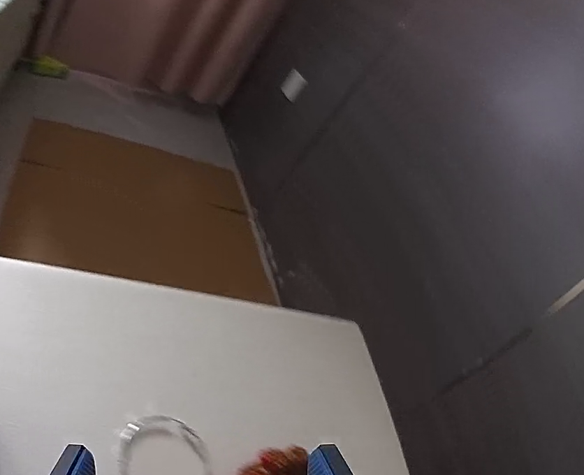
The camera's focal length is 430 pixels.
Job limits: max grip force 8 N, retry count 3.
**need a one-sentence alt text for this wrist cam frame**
A white tabletop with a pale ring shape and a reddish-brown lumpy item at the bottom edge, beside a dark panelled wall.

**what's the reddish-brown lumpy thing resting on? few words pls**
the white tabletop

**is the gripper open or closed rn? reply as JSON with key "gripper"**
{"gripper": "open"}

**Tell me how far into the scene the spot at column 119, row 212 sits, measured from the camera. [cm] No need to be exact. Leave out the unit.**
99

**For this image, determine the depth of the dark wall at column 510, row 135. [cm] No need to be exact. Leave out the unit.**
69

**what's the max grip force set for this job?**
The max grip force is set to 8 N.

